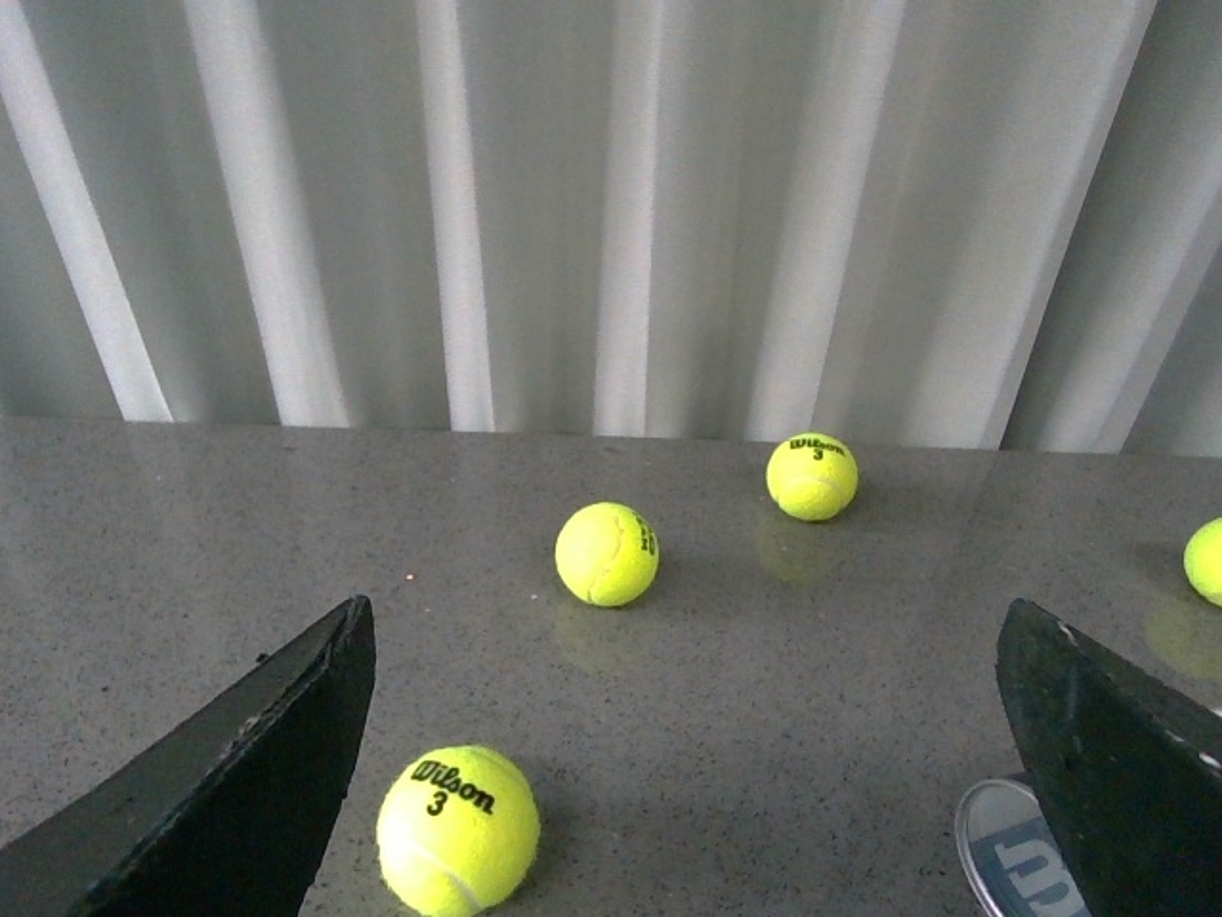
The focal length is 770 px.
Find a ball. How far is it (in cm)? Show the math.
Location: (461, 816)
Edges: (377, 831), (539, 831)
Apparent size = 539 - 377 = 162 px
True size ≈ 6.8 cm
Distance = focal length · true size / apparent size = 770 · 6.8 / 162 = 32.3 cm
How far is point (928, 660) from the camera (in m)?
0.48
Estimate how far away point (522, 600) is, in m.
0.51
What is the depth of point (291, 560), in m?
0.53
